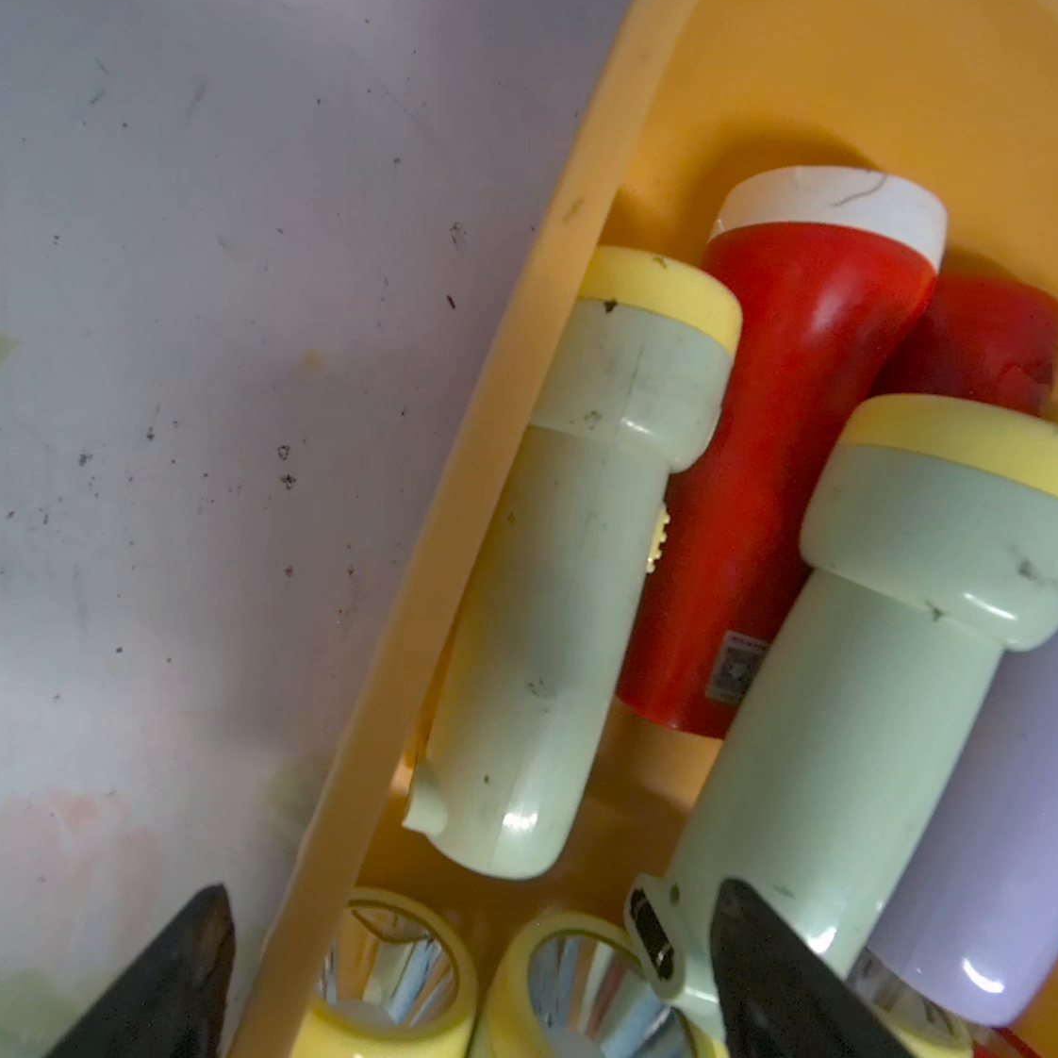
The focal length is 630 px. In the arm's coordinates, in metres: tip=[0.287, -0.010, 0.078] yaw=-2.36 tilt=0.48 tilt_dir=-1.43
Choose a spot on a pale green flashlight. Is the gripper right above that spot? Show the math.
Pale green flashlight: pixel (863, 710)
Where the gripper would land: (422, 779)
Error right in the image ~ 0.073 m
Error up in the image ~ 0.017 m
Image right, in the arm's axes = (cos(yaw), sin(yaw)) = (cos(-2.36), sin(-2.36)) = (-0.710, -0.704)
Image up, in the arm's axes = (-sin(yaw), cos(yaw)) = (0.704, -0.710)
Move = error right * image right + error up * image up = 0.073 * (-0.710, -0.704) + 0.017 * (0.704, -0.710) = (-0.040, -0.063) m
Target = tip + move = (0.287, -0.010) + (-0.040, -0.063) = (0.247, -0.073) m
Length of the move = sqrt((-0.040)**2 + (-0.063)**2) = 0.075 m
Lined up (within 0.02 m)? 0.075 >= 0.02, so no
